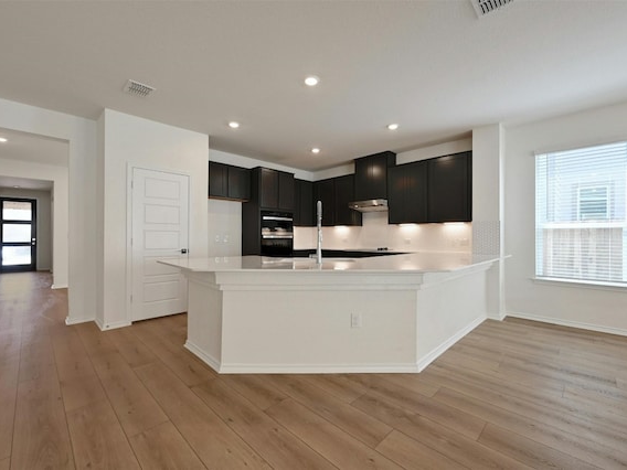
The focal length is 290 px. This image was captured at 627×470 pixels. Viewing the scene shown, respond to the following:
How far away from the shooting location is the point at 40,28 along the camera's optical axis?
215 centimetres

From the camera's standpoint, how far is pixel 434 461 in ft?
4.88

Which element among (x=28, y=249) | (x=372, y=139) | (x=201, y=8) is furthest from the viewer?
(x=28, y=249)

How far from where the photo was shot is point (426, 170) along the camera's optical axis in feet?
15.8

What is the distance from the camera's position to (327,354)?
96.5 inches

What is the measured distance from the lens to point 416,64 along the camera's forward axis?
2600 millimetres

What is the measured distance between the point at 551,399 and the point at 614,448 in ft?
1.52

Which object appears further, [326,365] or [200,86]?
[200,86]

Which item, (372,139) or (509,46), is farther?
(372,139)

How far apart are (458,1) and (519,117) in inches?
98.7

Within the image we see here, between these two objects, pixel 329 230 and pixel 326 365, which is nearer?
pixel 326 365

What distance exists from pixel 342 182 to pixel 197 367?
450 centimetres

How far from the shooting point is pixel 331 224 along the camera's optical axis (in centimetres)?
630

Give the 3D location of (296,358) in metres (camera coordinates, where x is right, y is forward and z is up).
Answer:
(-0.14, 2.45, -1.03)

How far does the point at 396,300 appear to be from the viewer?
8.09 ft

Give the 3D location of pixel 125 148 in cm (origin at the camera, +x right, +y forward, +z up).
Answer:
(-236, 369, 109)

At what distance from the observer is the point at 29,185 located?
26.4 feet

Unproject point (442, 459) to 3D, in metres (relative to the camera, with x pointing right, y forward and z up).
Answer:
(0.66, 1.50, -1.15)

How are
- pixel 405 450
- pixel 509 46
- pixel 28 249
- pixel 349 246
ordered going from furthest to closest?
1. pixel 28 249
2. pixel 349 246
3. pixel 509 46
4. pixel 405 450

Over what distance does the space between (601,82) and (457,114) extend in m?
1.29

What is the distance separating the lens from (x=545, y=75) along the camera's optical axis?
2.76m

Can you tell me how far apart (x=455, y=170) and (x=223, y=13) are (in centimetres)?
379

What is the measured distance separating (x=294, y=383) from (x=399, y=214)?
12.0ft
